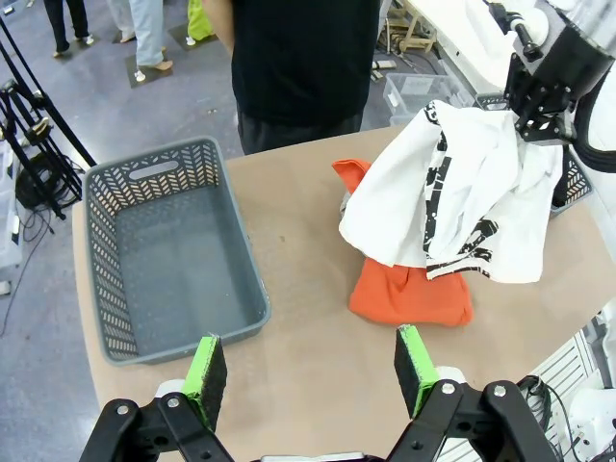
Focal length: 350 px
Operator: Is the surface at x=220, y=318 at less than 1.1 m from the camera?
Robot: yes
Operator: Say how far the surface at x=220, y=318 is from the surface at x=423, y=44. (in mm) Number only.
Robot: 2570
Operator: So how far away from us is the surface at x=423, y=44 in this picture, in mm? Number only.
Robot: 2288
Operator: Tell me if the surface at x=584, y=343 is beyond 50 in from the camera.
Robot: no
